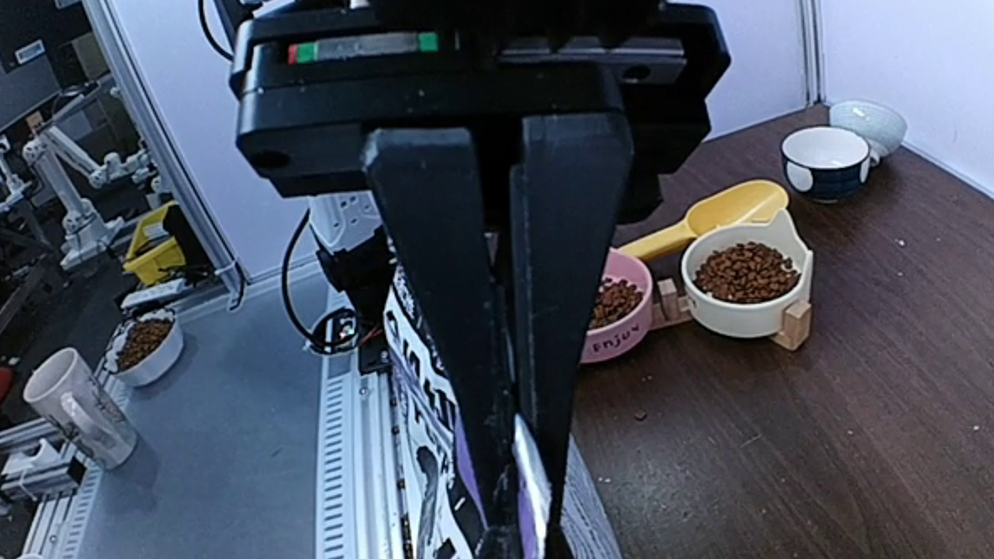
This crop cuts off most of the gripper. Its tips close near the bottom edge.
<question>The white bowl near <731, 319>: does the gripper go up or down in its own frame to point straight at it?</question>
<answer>Move the gripper down.</answer>
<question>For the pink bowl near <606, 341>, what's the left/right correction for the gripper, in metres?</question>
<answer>My estimate is 0.077 metres right.</answer>
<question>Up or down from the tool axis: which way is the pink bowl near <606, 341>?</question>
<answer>You'd move down.</answer>
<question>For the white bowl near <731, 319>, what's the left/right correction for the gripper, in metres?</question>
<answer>My estimate is 0.186 metres right.</answer>
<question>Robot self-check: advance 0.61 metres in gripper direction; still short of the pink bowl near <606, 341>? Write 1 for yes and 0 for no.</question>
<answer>0</answer>
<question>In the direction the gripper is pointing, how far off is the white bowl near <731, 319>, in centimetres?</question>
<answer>Around 34.9 centimetres to go.</answer>
